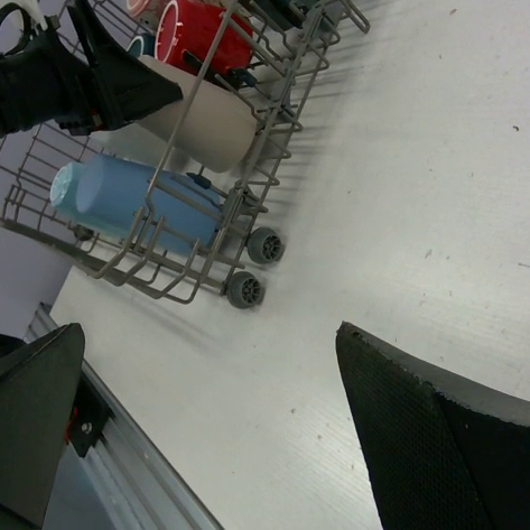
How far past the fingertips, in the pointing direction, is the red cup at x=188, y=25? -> 39.4 cm
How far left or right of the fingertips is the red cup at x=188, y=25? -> left 2.3 cm
